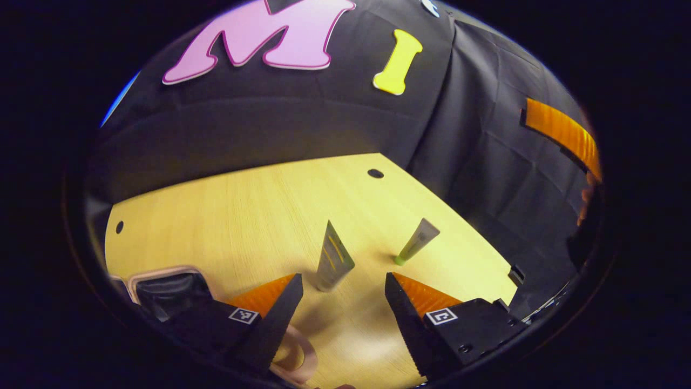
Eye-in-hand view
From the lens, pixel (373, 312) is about 22.6 centimetres away.
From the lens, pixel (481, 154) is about 51.6 centimetres away.
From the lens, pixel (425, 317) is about 6.8 centimetres away.
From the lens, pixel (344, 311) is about 21.8 centimetres away.
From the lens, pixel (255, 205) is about 33.8 centimetres away.
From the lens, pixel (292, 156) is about 46.1 centimetres away.
